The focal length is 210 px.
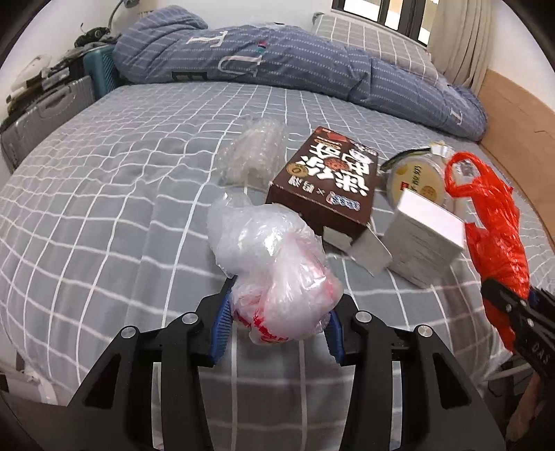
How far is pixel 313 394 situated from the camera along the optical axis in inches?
4.24

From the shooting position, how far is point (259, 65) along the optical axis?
0.572 metres

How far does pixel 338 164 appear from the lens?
0.209 m

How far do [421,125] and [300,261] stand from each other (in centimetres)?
100.4

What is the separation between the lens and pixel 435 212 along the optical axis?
0.485ft

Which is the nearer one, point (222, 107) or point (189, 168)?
point (189, 168)

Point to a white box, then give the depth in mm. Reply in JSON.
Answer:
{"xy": [426, 236], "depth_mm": 142}

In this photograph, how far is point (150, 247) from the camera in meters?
0.154

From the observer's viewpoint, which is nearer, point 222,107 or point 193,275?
point 193,275

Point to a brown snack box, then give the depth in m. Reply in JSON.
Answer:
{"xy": [330, 183], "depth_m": 0.187}

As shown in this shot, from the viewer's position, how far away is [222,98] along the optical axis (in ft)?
1.613

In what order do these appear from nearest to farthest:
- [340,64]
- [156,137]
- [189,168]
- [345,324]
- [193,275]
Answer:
[345,324], [193,275], [189,168], [156,137], [340,64]

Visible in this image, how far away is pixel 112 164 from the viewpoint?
0.239 metres

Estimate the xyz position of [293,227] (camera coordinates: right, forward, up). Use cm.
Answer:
(0.8, 8.7, 0.0)

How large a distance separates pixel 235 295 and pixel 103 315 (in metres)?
0.133

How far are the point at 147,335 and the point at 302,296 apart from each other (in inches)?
2.46

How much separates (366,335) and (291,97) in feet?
2.171

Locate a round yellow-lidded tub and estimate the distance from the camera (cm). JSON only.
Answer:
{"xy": [420, 177], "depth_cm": 20.6}

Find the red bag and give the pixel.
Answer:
(492, 222)

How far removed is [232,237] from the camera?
87 millimetres

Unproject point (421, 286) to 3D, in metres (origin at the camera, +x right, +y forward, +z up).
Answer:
(0.145, 0.170, -0.058)
